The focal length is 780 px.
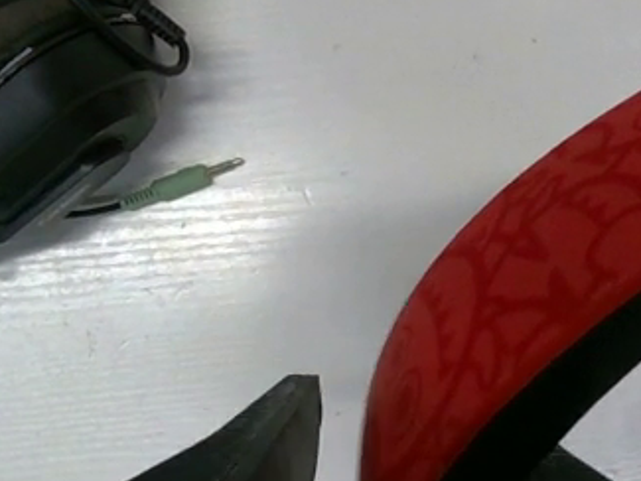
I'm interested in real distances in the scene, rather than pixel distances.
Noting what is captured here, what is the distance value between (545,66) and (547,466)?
24.6cm

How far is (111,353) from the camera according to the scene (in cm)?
30.5

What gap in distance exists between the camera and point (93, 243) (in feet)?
1.00

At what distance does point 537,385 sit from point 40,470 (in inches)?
10.76

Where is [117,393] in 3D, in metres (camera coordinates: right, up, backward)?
(-0.077, -0.059, -0.305)

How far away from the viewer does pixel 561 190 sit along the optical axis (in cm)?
8.3

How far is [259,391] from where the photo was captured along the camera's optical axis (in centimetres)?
30.6

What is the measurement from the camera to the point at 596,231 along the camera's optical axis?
7.5 cm

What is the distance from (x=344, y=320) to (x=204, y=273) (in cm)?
5.7

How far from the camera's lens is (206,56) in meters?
0.31

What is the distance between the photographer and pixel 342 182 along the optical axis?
30.8cm

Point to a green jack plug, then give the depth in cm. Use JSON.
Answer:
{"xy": [198, 178], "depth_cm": 30.1}

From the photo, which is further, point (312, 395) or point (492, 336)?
point (312, 395)

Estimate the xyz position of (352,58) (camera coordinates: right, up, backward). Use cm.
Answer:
(1.3, 7.0, -30.8)

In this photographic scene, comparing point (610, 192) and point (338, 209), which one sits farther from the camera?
point (338, 209)

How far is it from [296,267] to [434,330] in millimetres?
219

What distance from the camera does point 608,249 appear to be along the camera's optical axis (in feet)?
0.24

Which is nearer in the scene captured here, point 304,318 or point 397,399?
point 397,399
